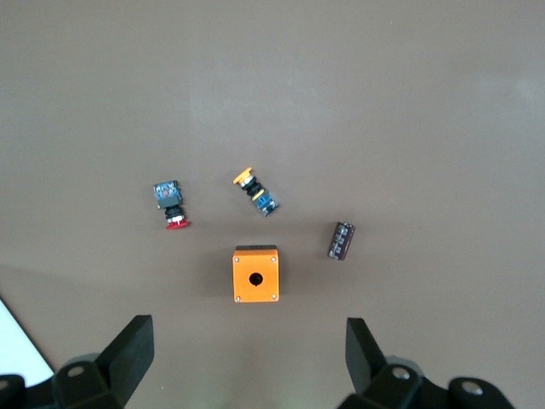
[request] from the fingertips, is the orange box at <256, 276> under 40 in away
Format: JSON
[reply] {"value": true}
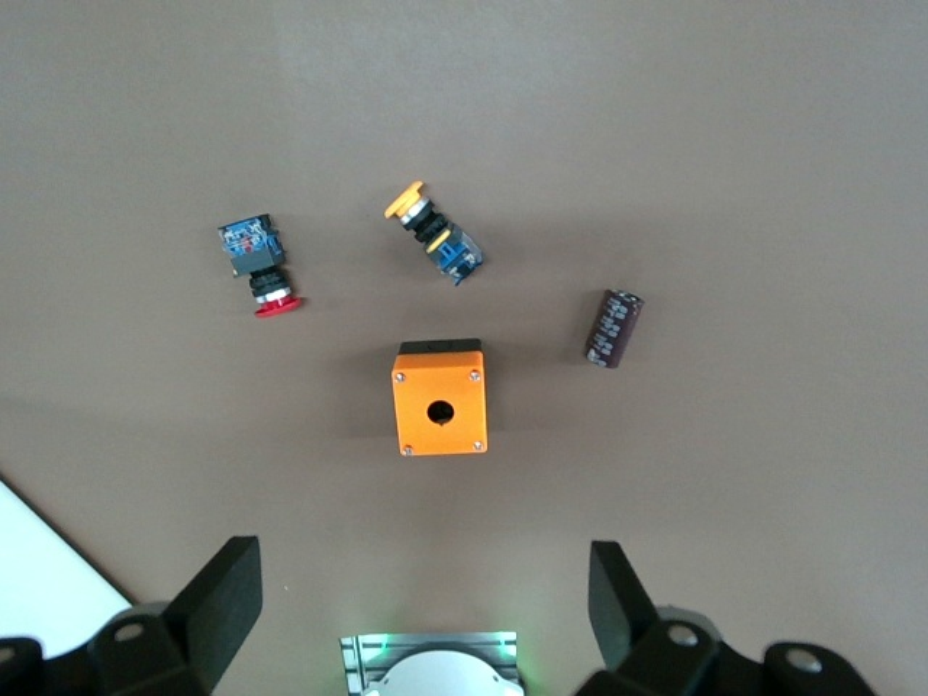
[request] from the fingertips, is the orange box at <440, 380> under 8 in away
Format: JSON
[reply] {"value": false}
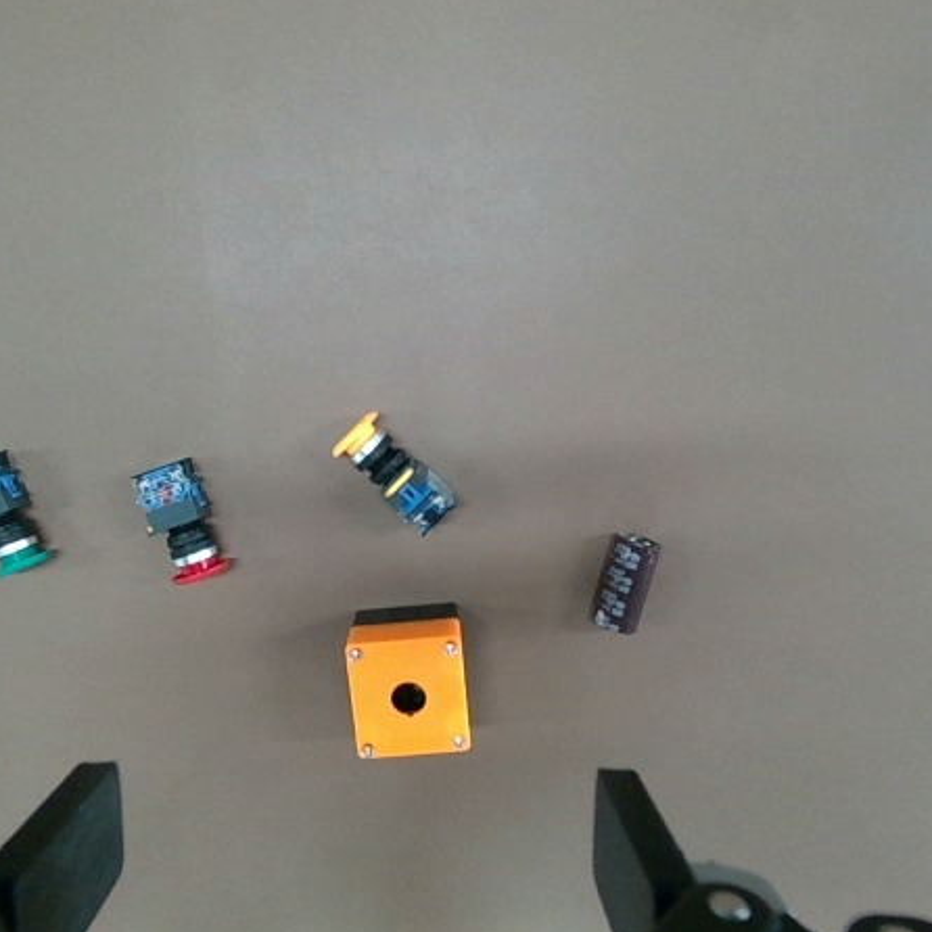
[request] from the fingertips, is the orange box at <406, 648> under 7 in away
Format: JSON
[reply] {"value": false}
